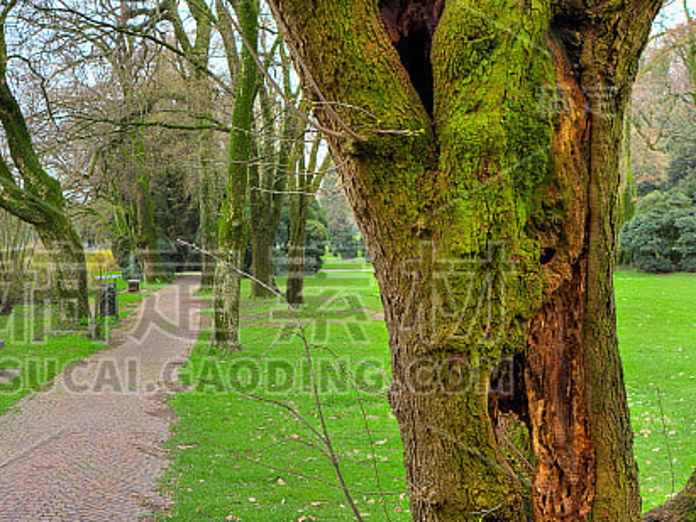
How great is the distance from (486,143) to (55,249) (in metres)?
16.1

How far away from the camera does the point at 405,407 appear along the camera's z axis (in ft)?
8.53

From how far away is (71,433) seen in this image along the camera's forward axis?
8.74 m

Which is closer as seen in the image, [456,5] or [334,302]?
[456,5]

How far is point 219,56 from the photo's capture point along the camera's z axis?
1905 cm

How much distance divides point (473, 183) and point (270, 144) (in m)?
17.4

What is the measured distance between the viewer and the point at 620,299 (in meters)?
22.0

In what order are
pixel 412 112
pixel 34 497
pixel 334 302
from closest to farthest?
pixel 412 112
pixel 34 497
pixel 334 302

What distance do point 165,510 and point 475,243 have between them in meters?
4.69

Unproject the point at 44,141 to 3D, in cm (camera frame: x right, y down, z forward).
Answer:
(-717, -283, 1667)

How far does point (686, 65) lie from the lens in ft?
93.7

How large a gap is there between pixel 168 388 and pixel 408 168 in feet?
33.1

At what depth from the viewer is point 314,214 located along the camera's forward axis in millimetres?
39800

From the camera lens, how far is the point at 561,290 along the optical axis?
2.73 m

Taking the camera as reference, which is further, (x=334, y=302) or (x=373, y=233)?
(x=334, y=302)

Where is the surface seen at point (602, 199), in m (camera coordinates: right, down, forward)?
(0.88, -0.21, 2.73)

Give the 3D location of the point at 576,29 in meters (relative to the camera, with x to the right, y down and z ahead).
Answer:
(0.77, -0.78, 2.70)

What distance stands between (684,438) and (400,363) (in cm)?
644

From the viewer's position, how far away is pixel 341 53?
2.42 metres

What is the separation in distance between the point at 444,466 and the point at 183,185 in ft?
112

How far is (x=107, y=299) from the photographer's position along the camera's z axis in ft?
68.6

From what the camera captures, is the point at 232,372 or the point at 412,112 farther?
the point at 232,372

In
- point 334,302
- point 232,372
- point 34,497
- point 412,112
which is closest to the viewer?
point 412,112
